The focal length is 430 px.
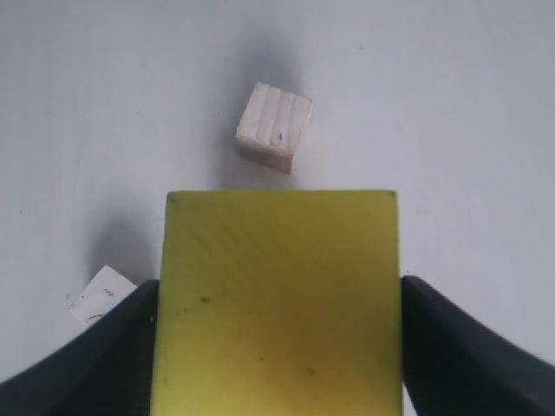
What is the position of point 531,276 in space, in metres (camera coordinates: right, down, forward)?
(0.211, 0.071, 0.357)

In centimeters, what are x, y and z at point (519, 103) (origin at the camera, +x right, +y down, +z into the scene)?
(22.8, -8.2, 40.6)

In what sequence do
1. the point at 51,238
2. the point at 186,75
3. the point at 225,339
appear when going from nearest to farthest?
the point at 225,339
the point at 51,238
the point at 186,75

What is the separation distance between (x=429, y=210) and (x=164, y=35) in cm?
30.3

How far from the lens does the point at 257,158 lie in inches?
14.72

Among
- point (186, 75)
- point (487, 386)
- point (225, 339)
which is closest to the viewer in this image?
point (487, 386)

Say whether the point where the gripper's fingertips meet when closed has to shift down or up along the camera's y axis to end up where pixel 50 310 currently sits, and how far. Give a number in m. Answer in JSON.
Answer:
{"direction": "down", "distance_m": 0.062}

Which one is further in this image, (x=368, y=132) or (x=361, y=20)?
(x=361, y=20)

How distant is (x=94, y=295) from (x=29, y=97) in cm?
21.6

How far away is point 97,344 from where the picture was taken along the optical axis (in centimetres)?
8.4

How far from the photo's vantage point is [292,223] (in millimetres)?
102

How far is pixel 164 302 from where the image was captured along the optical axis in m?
0.10

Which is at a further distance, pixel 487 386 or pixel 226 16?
pixel 226 16

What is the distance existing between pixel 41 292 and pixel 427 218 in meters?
0.33

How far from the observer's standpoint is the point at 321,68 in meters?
0.42

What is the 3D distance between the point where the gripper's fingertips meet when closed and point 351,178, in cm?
27.3

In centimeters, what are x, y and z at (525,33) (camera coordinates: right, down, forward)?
(24.8, -15.7, 43.0)

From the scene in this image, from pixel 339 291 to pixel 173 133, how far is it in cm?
32.4

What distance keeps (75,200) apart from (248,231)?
32.0 centimetres

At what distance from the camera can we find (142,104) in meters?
0.40

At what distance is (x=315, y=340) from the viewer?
9.7cm

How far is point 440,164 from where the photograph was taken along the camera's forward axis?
38.6cm

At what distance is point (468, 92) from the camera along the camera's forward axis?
409 mm

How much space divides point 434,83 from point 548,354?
9.86 inches

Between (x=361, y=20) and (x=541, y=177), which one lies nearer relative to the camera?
(x=541, y=177)

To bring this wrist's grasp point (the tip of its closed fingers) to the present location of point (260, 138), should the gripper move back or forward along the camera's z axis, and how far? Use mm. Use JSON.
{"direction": "forward", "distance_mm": 220}

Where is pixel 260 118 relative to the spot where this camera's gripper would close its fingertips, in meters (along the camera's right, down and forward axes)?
(-0.014, -0.092, 0.225)
